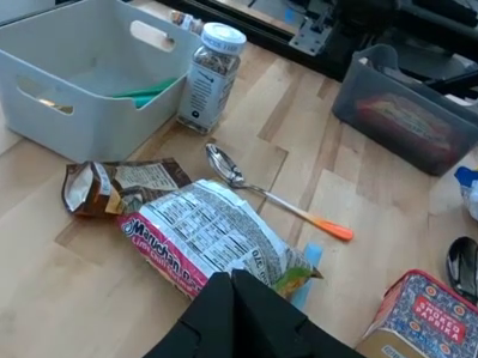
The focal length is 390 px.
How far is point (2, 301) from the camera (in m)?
0.25
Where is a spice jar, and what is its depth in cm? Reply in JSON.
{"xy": [215, 66], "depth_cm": 38.9}
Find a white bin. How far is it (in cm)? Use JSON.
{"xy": [71, 58], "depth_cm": 43.5}
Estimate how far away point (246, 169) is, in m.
0.42
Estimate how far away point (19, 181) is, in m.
0.33
